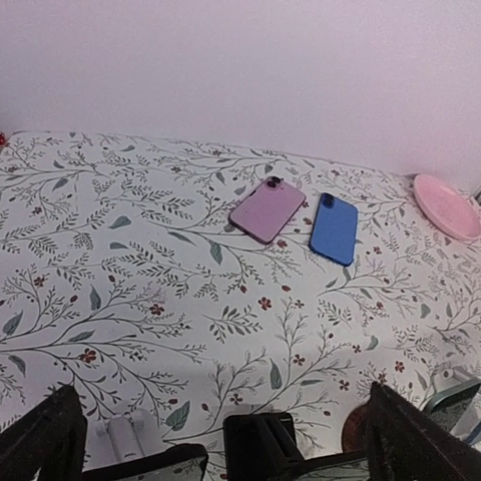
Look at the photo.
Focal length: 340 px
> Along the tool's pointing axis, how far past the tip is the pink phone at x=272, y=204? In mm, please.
422
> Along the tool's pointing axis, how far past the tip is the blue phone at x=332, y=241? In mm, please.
381
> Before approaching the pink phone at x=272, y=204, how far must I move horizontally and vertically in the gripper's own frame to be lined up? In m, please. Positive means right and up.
0.072, -0.092
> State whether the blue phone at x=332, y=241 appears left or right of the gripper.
right
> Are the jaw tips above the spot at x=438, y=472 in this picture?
yes
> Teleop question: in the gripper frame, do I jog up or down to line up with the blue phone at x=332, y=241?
down
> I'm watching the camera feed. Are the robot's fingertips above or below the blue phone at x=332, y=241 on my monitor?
below
